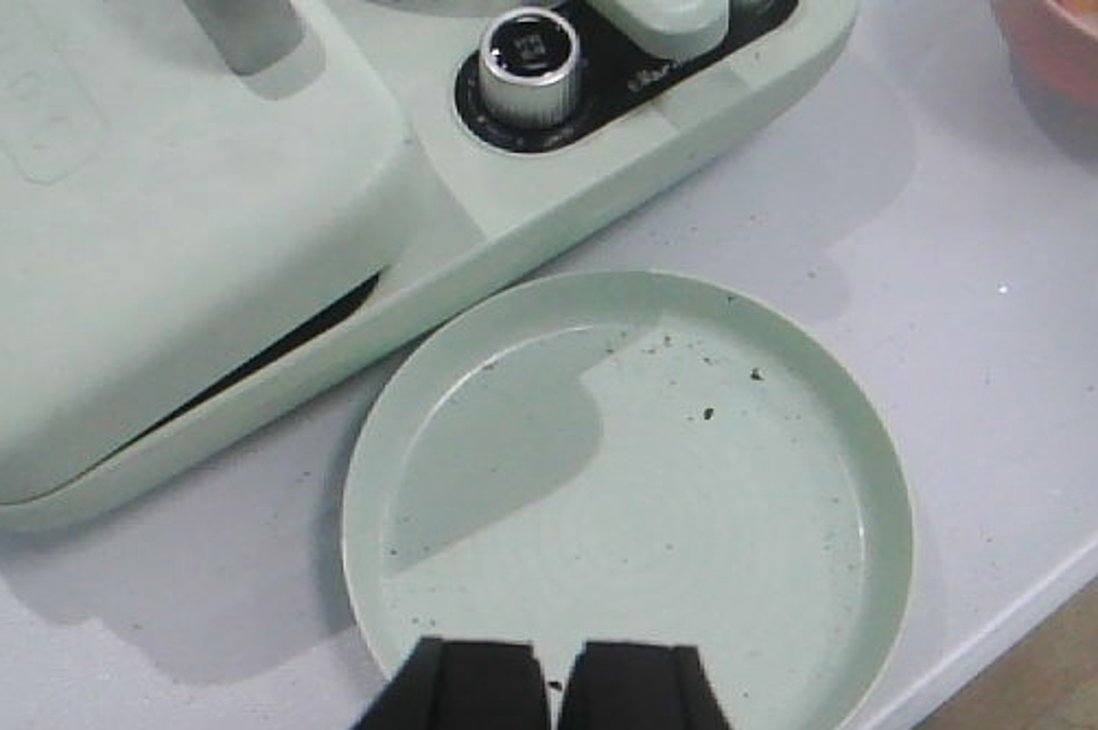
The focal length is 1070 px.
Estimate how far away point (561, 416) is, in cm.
37.5
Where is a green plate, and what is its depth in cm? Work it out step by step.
Position in the image: (613, 457)
Opposite edges: (365, 429), (910, 573)
Span in pixels = √((910 - 365)² + (573 - 429)²) = 564 px
Physical span ≈ 18.3 cm
Distance from the camera = focal length · physical span / span in pixels = 1070 · 18.3 / 564 = 34.7 cm
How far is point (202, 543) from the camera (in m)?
0.363
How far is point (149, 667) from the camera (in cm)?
34.7
